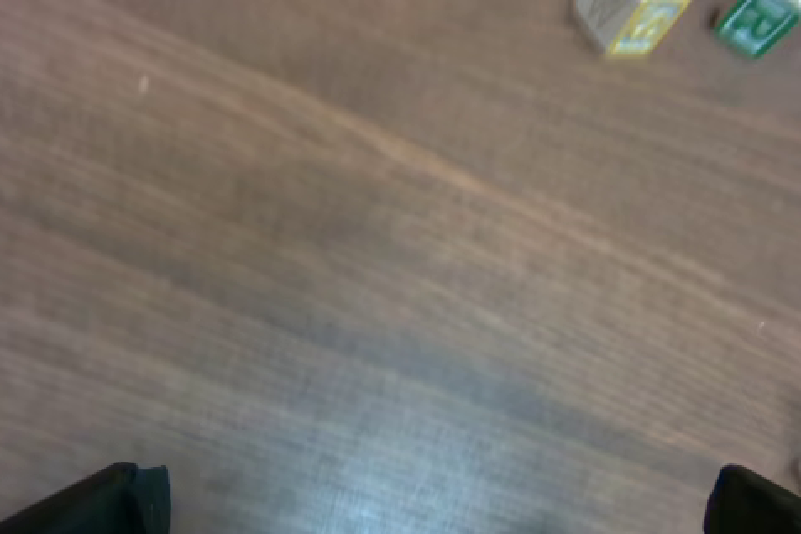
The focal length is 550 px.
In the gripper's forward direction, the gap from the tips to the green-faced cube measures 23.5 cm.
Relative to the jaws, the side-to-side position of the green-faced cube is 17.0 cm right.
